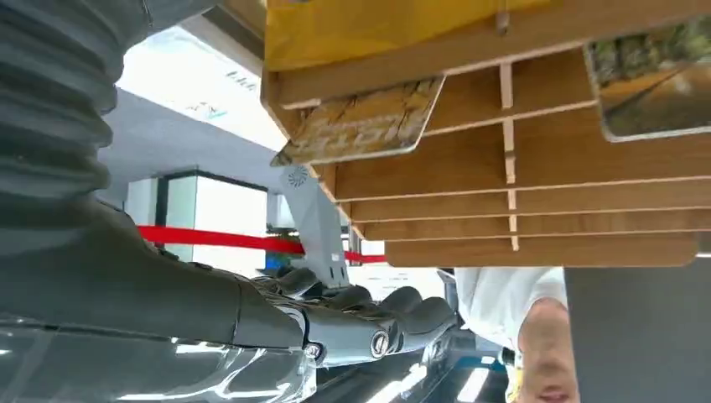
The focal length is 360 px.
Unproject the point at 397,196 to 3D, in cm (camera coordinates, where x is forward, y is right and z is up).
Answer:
(21.4, 2.5, 0.5)

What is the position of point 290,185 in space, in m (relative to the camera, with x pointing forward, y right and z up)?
(1.600, -0.288, 0.083)

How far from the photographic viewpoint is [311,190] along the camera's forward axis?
5.027 feet

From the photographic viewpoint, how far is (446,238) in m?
0.252

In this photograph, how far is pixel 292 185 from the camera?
1595 millimetres

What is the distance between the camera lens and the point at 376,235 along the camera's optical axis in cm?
26.5

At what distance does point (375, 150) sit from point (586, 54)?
77mm

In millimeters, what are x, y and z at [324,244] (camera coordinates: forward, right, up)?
(1478, -130, -165)

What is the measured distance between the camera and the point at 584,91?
13.6 centimetres

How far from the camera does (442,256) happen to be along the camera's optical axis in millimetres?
273

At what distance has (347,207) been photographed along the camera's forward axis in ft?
0.806

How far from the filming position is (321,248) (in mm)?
1477

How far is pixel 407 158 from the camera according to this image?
8.65 inches
